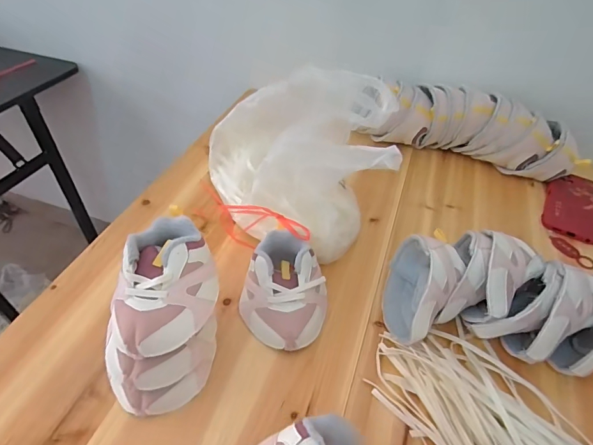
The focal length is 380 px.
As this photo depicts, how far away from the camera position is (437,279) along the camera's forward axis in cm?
41.1

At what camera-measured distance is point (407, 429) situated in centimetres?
37.6

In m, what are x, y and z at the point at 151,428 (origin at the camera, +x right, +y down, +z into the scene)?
(-0.140, 0.199, 0.370)

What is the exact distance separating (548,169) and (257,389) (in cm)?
59.4

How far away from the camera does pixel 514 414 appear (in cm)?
37.3

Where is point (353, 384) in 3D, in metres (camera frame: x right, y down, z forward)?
(0.060, 0.172, 0.408)

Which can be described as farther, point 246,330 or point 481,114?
point 481,114

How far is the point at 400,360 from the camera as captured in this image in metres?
0.416

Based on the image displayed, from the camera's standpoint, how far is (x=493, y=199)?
64.6cm

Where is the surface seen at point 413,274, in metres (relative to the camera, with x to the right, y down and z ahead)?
(0.151, 0.067, 0.496)

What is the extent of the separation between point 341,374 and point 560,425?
22.1 cm

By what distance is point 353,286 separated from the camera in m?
0.497

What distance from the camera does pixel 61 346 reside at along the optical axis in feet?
1.414

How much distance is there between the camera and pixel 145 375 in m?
0.357

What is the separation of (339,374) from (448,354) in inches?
4.76

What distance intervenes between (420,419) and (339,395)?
0.081 meters

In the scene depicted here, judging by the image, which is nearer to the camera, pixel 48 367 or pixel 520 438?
pixel 520 438

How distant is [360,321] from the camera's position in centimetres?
46.3

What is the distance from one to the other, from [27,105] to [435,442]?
1219mm

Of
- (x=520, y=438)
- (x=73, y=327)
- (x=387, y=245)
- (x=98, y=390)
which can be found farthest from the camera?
(x=387, y=245)

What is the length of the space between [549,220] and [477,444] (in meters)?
0.396

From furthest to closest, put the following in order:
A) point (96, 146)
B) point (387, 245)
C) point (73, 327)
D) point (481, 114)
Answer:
point (96, 146)
point (481, 114)
point (387, 245)
point (73, 327)

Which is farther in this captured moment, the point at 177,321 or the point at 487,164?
the point at 487,164
